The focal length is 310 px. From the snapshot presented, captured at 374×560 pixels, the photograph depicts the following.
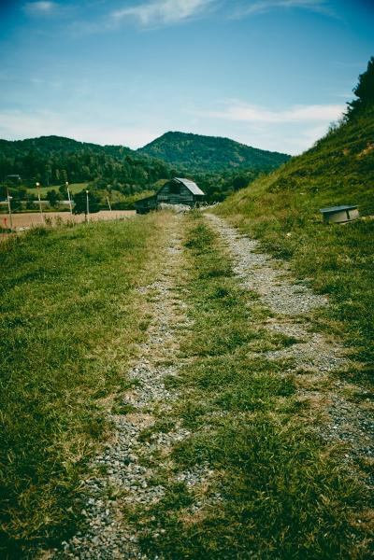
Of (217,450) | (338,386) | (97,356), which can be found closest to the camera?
(217,450)

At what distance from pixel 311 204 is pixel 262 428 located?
56.6 feet

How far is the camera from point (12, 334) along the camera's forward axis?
23.0ft

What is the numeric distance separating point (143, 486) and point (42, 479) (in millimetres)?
1171

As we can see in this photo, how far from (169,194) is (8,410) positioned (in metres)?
55.1

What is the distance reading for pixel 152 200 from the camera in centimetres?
6003

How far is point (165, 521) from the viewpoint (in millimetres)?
3121

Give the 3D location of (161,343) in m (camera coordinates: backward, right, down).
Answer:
(-6.62, -0.55, 1.37)

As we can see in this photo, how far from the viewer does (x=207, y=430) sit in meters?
4.21

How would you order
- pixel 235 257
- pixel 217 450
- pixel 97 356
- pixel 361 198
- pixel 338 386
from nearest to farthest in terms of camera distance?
pixel 217 450
pixel 338 386
pixel 97 356
pixel 235 257
pixel 361 198

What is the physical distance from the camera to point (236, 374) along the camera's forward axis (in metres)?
5.32

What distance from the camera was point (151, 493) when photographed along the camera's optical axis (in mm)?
3420

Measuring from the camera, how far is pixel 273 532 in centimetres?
296

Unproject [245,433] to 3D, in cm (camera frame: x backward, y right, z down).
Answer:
(-406, 77, 201)

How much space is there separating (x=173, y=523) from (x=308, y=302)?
6.09 meters

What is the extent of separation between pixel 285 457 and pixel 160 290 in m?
6.75

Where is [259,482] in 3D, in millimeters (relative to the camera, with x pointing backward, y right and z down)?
(-3389, 792, 2213)

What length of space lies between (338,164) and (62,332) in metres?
24.2

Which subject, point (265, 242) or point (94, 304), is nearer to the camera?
point (94, 304)

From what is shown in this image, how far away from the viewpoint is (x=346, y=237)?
12344 mm

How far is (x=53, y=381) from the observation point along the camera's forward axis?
5227 mm

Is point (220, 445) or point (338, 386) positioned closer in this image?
point (220, 445)
